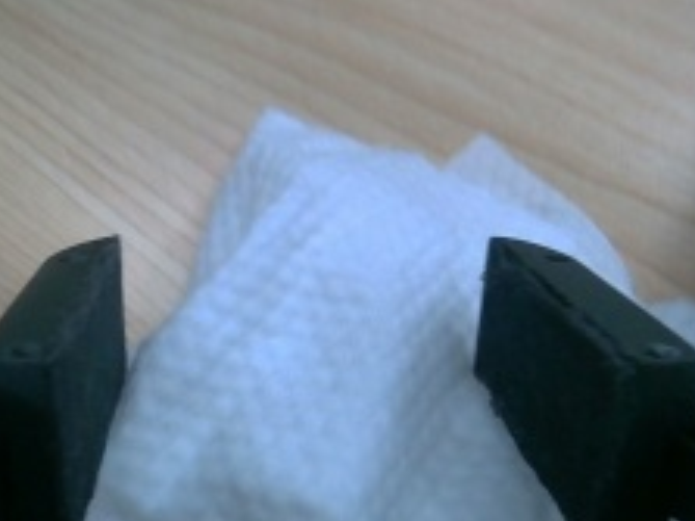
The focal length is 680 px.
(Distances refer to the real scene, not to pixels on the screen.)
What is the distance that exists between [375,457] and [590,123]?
0.321 ft

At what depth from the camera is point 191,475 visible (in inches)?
3.35

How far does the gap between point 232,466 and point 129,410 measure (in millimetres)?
16

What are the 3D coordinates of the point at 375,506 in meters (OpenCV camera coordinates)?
(0.003, 0.033, 0.094)

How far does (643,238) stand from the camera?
0.141m

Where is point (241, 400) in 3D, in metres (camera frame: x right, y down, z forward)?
(-0.014, 0.019, 0.089)

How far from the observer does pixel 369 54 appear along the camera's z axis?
6.34 inches

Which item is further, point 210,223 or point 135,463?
point 210,223

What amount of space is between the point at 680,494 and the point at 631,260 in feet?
0.238

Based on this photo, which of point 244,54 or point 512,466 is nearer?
point 512,466

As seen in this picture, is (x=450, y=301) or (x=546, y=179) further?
(x=546, y=179)

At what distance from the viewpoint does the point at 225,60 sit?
0.158 metres

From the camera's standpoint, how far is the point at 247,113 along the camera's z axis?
15.0cm

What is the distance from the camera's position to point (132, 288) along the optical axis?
0.418ft

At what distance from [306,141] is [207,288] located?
55 mm

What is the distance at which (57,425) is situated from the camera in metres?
0.064

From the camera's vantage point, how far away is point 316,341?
0.095 meters
